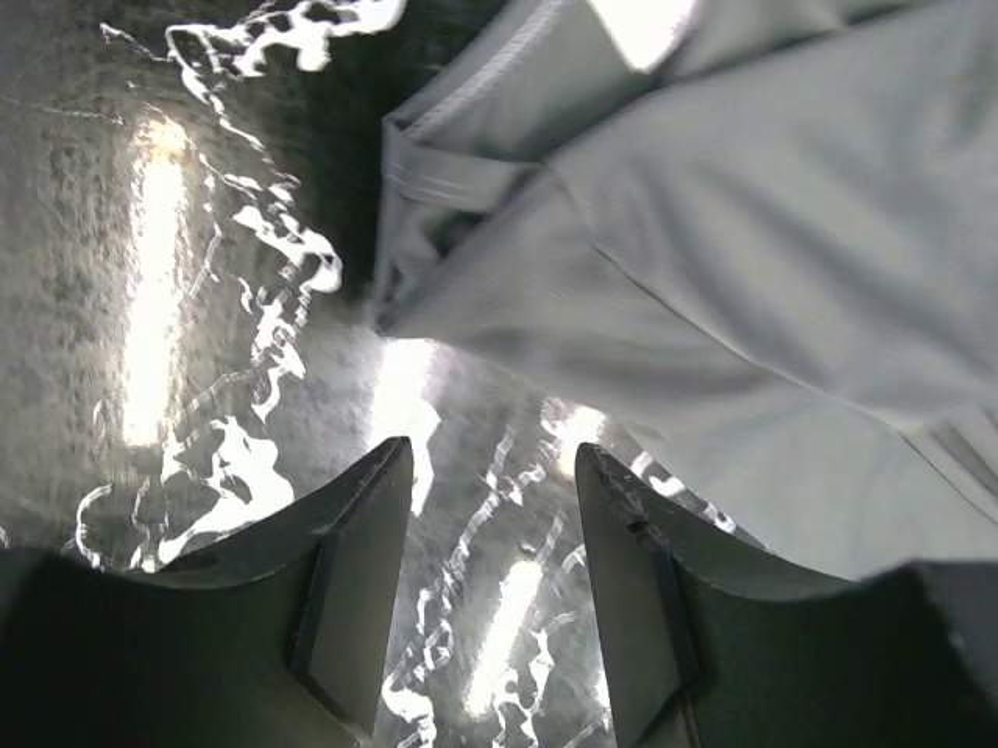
The distance from the fingertips to the white label is 12 centimeters.
Along where the gripper points, the separation between its tips and the grey cloth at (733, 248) is 9 centimeters.
The TCP must translate sideways to align with the grey cloth, by 8 centimeters right.
